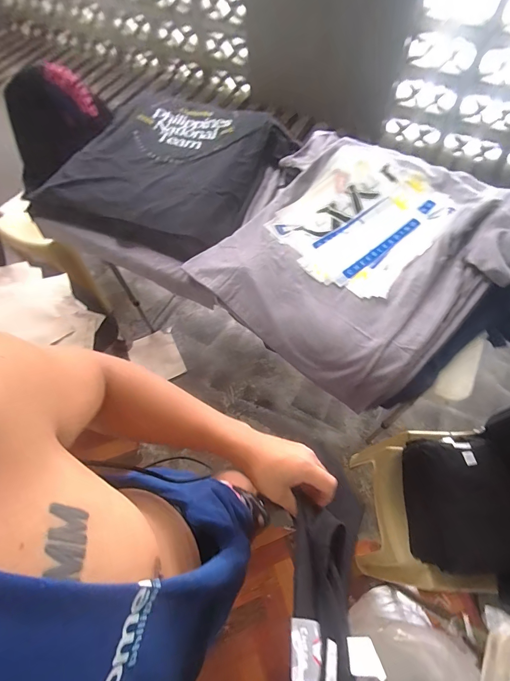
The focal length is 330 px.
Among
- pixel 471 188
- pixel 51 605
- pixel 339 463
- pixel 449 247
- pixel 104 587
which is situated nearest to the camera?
pixel 51 605

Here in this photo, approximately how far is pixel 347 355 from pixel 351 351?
0.012 metres

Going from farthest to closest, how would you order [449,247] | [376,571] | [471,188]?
1. [376,571]
2. [471,188]
3. [449,247]

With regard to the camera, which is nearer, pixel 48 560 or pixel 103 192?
pixel 48 560

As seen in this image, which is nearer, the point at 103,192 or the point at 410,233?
the point at 410,233

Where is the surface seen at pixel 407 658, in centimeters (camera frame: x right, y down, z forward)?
(37.3, 77.2, 74.8)

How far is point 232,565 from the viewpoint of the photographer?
1.157 feet

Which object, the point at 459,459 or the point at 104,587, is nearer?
the point at 104,587

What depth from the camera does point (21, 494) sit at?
0.172 metres

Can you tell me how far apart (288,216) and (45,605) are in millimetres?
876

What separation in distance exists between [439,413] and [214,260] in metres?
1.220

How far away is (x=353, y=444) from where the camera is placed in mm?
1414

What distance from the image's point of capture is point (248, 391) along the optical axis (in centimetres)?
155.7

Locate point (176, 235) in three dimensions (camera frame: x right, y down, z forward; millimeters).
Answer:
(-203, -276, 903)

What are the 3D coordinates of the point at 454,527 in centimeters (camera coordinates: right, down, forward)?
(47.7, 44.5, 74.0)

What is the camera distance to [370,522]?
1230 mm

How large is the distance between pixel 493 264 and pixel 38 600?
0.874 metres

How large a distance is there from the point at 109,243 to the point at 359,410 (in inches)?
31.50

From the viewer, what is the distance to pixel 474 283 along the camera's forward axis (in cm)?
72.6

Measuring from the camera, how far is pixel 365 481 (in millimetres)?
1321

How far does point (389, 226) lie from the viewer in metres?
0.861

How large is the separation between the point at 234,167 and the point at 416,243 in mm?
582

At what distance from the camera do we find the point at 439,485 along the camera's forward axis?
2.603ft
